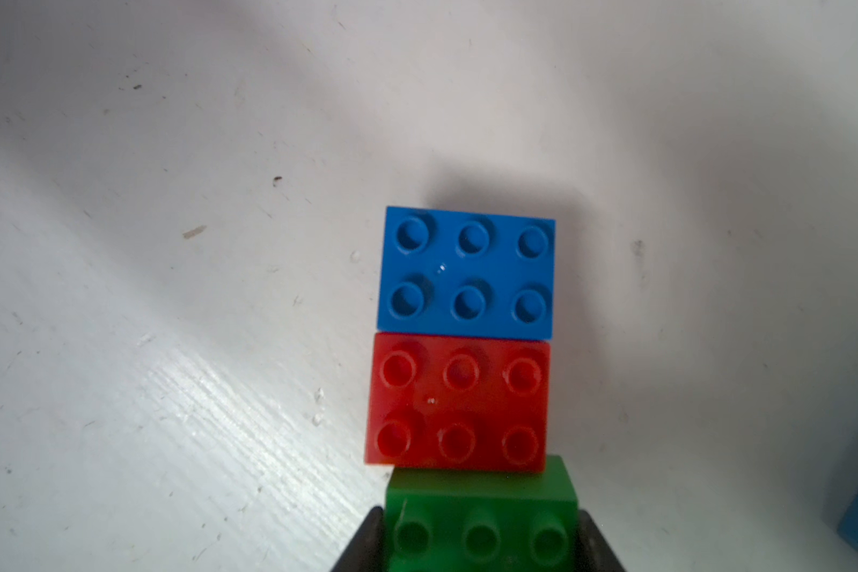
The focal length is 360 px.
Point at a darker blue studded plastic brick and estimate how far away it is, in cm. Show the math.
Location: (465, 266)
Edge pixels: (382, 268), (552, 281)
Span in pixels = sqrt((552 - 382)**2 + (281 - 268)**2) = 170 px
True span ~ 4.0 cm
Distance from the camera = focal length * true span / span in pixels = 360 * 4.0 / 170 = 8.5 cm
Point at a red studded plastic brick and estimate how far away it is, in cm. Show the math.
Location: (458, 391)
Edge pixels: (370, 398), (546, 408)
Span in pixels = sqrt((546 - 370)**2 + (408 - 398)**2) = 176 px
True span ~ 4.1 cm
Distance from the camera = focal length * true span / span in pixels = 360 * 4.1 / 176 = 8.4 cm
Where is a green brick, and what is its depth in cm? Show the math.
Location: (504, 537)
Edge pixels: (385, 518), (577, 518)
Span in pixels = 577 - 385 = 192 px
True span ~ 3.9 cm
Distance from the camera = focal length * true span / span in pixels = 360 * 3.9 / 192 = 7.3 cm
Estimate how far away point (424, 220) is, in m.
0.086
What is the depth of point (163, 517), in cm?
12.3
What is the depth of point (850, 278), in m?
0.140
